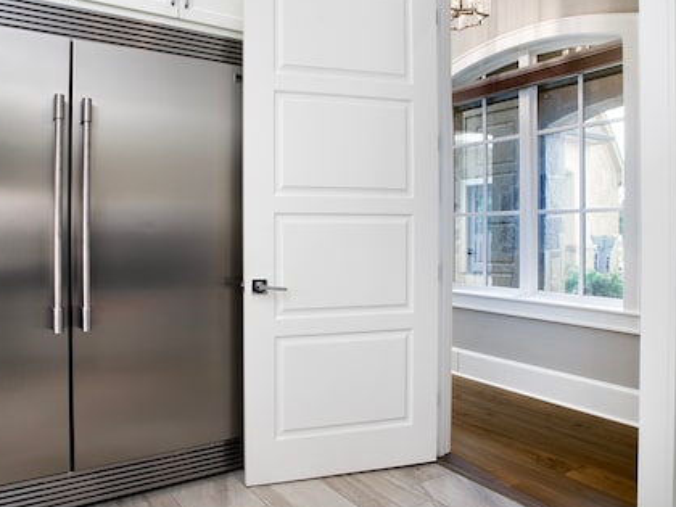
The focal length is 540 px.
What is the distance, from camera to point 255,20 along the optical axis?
7.01 feet

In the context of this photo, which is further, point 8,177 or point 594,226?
point 594,226

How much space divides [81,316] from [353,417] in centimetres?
118

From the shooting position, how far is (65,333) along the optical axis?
74.5 inches

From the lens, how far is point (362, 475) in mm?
2354

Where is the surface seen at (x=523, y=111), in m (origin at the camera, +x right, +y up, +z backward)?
(1.26, 0.98, -3.85)

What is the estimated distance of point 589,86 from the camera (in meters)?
3.53

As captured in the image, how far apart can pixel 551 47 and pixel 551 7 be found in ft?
0.82

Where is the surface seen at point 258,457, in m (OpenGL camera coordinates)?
(-0.33, -0.82, -2.21)

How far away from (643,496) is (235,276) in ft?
5.27

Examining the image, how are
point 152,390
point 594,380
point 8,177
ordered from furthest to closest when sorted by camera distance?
1. point 594,380
2. point 152,390
3. point 8,177

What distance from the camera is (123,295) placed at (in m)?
2.00

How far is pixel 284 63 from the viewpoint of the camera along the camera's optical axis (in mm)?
2186

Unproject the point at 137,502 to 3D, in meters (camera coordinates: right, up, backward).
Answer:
(-0.76, -0.95, -2.04)

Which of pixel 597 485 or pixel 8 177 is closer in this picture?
pixel 8 177

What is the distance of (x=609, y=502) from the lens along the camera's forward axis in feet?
7.33

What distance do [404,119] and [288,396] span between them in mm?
1275

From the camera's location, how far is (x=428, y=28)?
2.42 metres

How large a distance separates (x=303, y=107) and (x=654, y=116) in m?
1.21

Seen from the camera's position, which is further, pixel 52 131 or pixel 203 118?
pixel 203 118

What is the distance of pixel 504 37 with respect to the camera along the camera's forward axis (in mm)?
3728

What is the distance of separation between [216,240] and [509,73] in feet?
8.61

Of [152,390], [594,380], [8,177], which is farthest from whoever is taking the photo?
[594,380]
